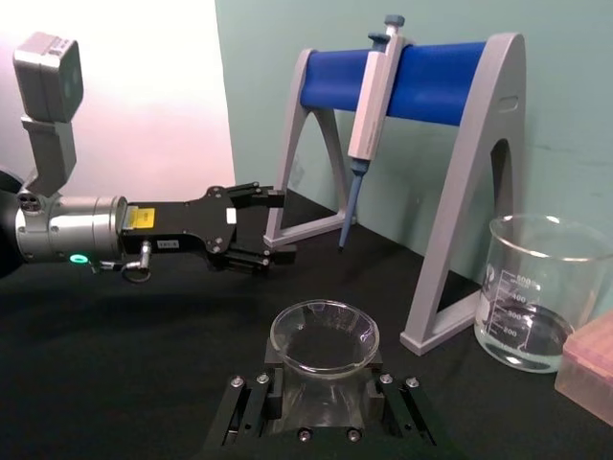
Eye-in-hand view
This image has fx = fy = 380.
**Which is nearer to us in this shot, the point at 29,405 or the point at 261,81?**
Pretty sure it's the point at 29,405.

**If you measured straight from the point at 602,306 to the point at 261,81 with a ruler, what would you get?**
Straight line: 71.0 cm.

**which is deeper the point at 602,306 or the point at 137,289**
The point at 137,289 is deeper.

